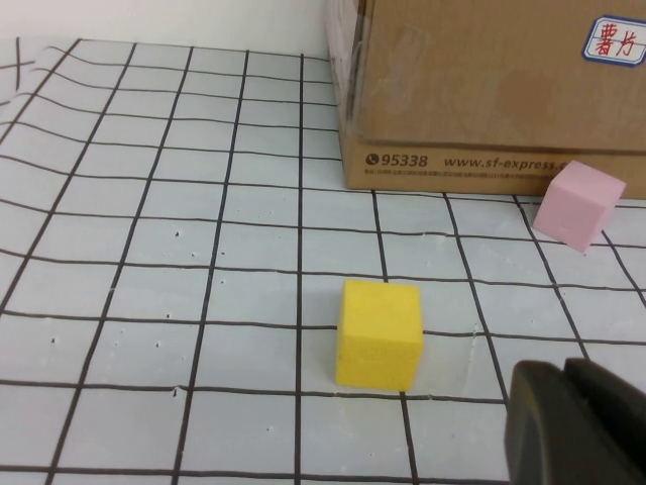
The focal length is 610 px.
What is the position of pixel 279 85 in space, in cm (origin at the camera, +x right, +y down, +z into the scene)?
(-3.4, -14.2, 52.2)

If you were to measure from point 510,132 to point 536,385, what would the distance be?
310 millimetres

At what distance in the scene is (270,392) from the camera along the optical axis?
0.284 metres

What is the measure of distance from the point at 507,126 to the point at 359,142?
0.091 metres

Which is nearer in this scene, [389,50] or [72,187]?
[389,50]

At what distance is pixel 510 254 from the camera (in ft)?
1.233

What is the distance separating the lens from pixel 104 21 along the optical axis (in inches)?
21.31

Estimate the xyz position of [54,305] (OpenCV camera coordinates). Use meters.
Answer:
(-0.135, 0.028, 0.314)

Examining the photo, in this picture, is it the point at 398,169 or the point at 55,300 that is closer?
the point at 55,300

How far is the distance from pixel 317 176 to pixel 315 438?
0.204m

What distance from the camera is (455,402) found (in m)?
0.289

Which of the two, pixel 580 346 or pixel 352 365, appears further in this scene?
pixel 580 346

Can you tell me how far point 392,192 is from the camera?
41.4 centimetres

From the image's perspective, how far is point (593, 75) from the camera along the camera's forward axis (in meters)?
0.357

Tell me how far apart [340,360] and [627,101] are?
243 mm

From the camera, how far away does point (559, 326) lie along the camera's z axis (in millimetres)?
333

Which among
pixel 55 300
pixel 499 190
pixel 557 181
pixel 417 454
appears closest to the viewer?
pixel 417 454

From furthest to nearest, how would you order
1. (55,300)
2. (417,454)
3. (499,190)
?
(499,190) → (55,300) → (417,454)

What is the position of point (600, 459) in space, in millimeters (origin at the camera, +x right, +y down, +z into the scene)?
(36, 27, 79)

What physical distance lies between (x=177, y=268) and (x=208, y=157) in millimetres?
115

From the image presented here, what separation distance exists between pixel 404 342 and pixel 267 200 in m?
0.165

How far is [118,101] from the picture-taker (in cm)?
47.5

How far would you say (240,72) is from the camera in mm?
534
